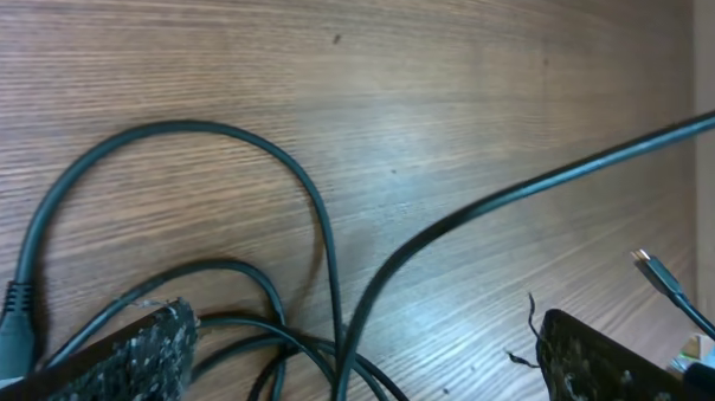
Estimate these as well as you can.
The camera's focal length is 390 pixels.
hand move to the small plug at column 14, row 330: 14.2 centimeters left, 4.6 centimeters down, 4.0 centimeters forward
